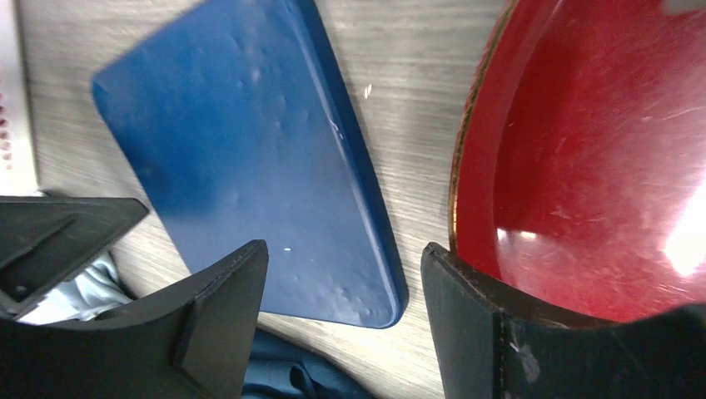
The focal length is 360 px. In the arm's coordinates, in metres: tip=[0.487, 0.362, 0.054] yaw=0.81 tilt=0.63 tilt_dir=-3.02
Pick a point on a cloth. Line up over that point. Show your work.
Cloth: at (287, 374)
Where the gripper would land: (369, 219)
Offset right in the image ~ -0.055 m
Offset up in the image ~ -0.138 m
Image right, in the arm's axes = (cos(yaw), sin(yaw)) = (cos(0.81), sin(0.81)) = (0.689, 0.724)
Image up, in the arm's axes = (-sin(yaw), cos(yaw)) = (-0.724, 0.689)
Move = offset right * image right + offset up * image up = -0.055 * (0.689, 0.724) + (-0.138) * (-0.724, 0.689) = (0.062, -0.135) m
Goal = tip + move = (0.487, 0.362) + (0.062, -0.135) = (0.549, 0.227) m
Distance to move = sqrt(0.062**2 + (-0.135)**2) = 0.149 m
Lined up before the move (within 0.02 m)? 0.149 >= 0.02, so no
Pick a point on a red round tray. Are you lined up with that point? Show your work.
Red round tray: at (577, 215)
Where the gripper would land: (369, 219)
Offset right in the image ~ 0.080 m
Offset up in the image ~ 0.022 m
Image right, in the arm's axes = (cos(yaw), sin(yaw)) = (cos(0.81), sin(0.81)) = (0.689, 0.724)
Image up, in the arm's axes = (-sin(yaw), cos(yaw)) = (-0.724, 0.689)
Move = offset right * image right + offset up * image up = 0.080 * (0.689, 0.724) + 0.022 * (-0.724, 0.689) = (0.039, 0.073) m
Goal = tip + move = (0.487, 0.362) + (0.039, 0.073) = (0.526, 0.435) m
Distance to move = sqrt(0.039**2 + 0.073**2) = 0.083 m
Lined up (within 0.02 m)? 0.083 >= 0.02, so no
